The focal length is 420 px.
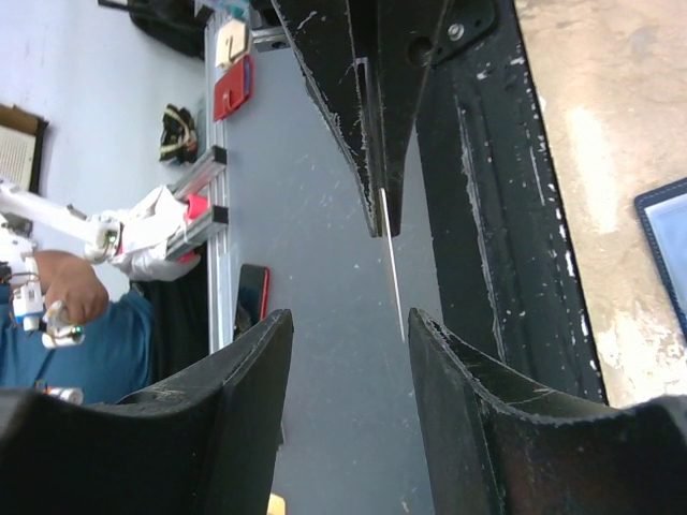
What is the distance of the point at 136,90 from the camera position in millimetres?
2453

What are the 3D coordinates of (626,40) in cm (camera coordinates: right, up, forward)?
(18.2, 14.8, 27.6)

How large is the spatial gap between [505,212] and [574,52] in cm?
12.4

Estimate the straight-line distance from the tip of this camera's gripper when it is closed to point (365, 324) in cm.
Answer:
28.5

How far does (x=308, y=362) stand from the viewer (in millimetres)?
498

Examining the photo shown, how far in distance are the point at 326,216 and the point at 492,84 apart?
0.227 m

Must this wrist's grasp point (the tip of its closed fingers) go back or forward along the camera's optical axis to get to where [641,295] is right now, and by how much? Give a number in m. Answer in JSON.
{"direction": "forward", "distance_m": 0.109}

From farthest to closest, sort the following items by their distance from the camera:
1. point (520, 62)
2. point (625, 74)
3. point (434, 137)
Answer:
point (434, 137) → point (520, 62) → point (625, 74)

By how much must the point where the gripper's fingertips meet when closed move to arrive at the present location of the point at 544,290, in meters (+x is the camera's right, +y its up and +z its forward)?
(0.139, -0.001, 0.151)

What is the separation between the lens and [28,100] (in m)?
2.119

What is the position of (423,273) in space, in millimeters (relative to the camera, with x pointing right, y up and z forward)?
(64, -8, 381)

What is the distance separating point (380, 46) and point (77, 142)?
2.652m

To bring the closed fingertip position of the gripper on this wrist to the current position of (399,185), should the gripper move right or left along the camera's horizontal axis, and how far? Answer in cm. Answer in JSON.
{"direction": "right", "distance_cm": 2.0}

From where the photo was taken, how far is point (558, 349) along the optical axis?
29.0 cm

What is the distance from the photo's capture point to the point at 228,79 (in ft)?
2.304

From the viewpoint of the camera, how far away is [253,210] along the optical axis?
2.077ft

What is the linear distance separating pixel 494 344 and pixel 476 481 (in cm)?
27.2

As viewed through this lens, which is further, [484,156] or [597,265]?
[484,156]

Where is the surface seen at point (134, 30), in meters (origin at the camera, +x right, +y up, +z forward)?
(-1.284, 1.380, 2.463)

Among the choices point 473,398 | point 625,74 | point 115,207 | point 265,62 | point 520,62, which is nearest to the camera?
point 473,398

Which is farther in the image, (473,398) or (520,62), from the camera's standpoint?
(520,62)

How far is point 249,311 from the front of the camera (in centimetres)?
59.9

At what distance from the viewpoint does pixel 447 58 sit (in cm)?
37.9

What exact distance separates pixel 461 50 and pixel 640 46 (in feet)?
0.471

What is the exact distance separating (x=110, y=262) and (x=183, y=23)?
4.209 feet

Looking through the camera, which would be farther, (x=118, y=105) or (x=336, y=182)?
(x=118, y=105)

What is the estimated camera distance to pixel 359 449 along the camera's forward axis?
42.2 centimetres
